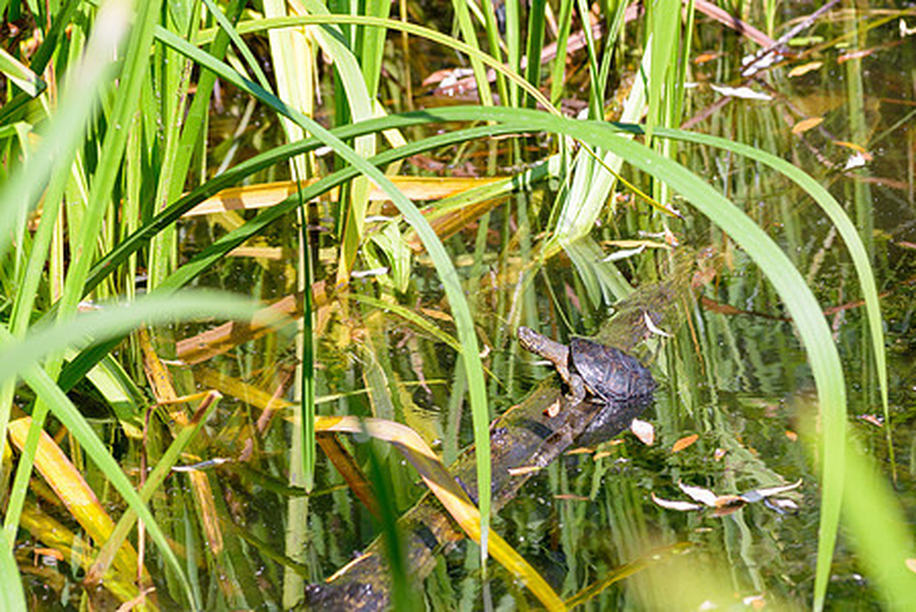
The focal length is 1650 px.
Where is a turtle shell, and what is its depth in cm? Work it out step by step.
Position in the image: (611, 372)
Edge pixels: (570, 347), (649, 394)
Apparent size = √((649 − 570)² + (394 − 347)²) = 92 px
Physical size ≈ 12.1 cm
Distance = focal length × physical size / apparent size = 1650 × 12.1 / 92 = 217.0 cm
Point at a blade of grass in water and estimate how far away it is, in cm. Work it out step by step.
Position in the image: (421, 233)
Edge pixels: (160, 29), (486, 547)
Apparent size = √((486 − 160)² + (547 − 29)²) = 612 px
Physical size ≈ 58.8 cm
Distance = focal length × physical size / apparent size = 1650 × 58.8 / 612 = 158.5 cm
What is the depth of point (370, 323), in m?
2.455
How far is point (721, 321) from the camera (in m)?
2.372
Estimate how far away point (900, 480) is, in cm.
191.7
